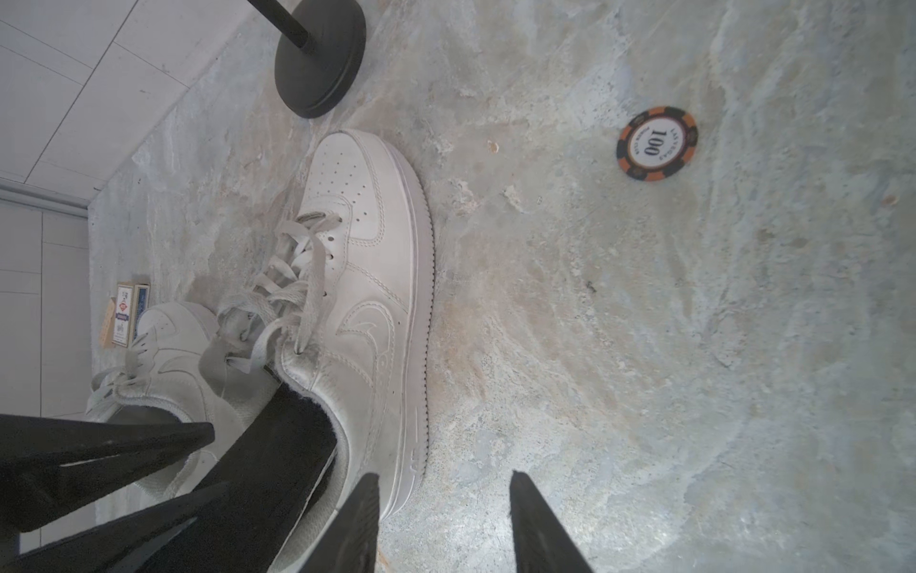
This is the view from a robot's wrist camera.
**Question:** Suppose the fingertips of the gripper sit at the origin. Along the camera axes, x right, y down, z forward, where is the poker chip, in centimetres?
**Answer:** (12.8, -14.0, 9.9)

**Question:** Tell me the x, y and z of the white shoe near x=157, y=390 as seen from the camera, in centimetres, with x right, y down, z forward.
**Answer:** (-25.4, 7.2, 28.6)

